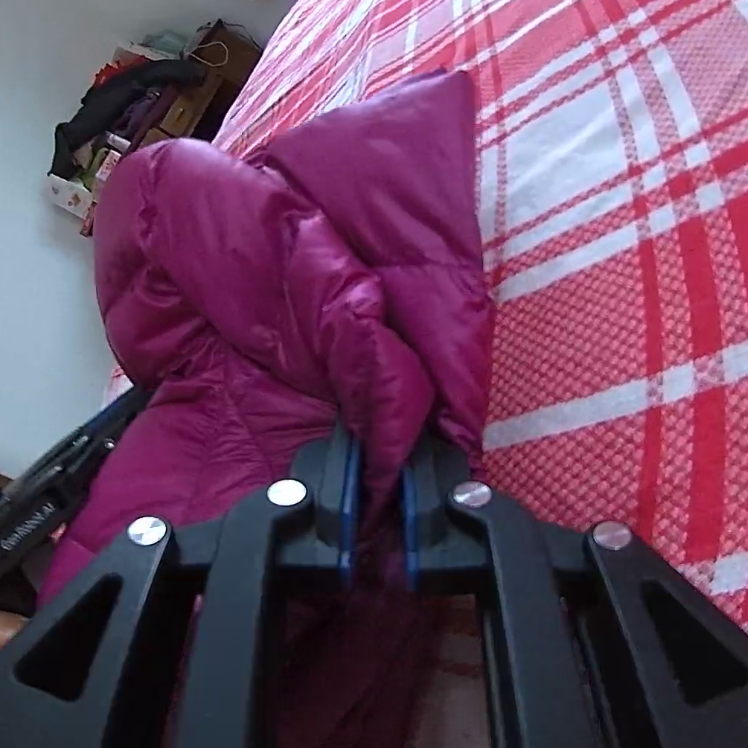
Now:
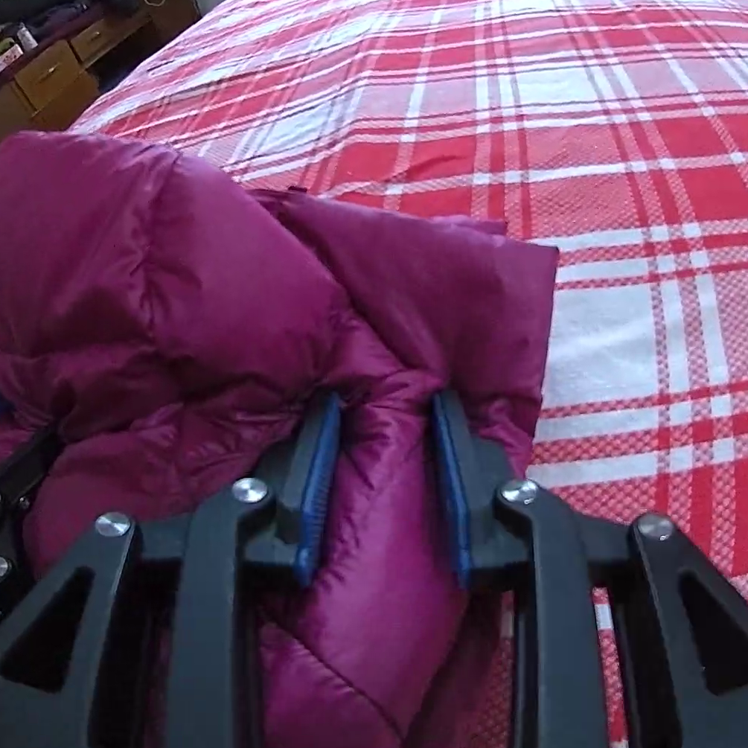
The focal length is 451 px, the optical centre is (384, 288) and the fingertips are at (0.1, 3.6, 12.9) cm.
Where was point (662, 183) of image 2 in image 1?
out of view
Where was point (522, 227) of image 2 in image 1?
[495, 91]
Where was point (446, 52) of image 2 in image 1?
out of view
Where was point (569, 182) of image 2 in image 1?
[527, 36]
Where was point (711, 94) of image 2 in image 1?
out of view
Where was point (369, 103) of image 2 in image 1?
[377, 57]
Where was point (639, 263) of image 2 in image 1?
[593, 68]
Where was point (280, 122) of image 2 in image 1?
[323, 107]
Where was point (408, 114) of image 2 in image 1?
[405, 51]
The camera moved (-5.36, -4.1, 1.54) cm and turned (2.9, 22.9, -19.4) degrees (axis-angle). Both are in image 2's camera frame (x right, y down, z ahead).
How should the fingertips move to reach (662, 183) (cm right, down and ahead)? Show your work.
In image 1: out of view, so can't triangulate
Depth ≈ 15.6 cm
Right of the camera ≈ 11.4 cm
Down from the camera ≈ -4.3 cm
Offset = (right, down, depth) - fingertips = (11.4, -4.3, 15.6) - (0.1, 3.6, 12.9) = (11.3, -7.9, 2.7) cm
If I closed now, would that point be between the fingertips? no
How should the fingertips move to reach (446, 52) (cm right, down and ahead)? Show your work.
In image 1: out of view, so can't triangulate
Depth ≈ 28.4 cm
Right of the camera ≈ 4.4 cm
Down from the camera ≈ -16.6 cm
Offset = (right, down, depth) - fingertips = (4.4, -16.6, 28.4) - (0.1, 3.6, 12.9) = (4.3, -20.2, 15.5) cm
If I closed now, would that point be between the fingertips? no
